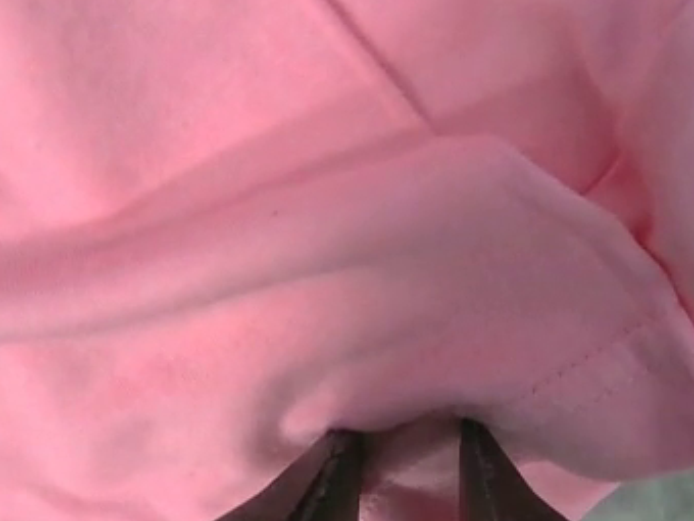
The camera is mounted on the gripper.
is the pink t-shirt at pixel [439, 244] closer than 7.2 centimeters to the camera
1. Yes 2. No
2
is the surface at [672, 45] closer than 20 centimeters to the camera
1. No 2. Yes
2
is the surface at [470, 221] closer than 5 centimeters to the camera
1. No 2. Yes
1
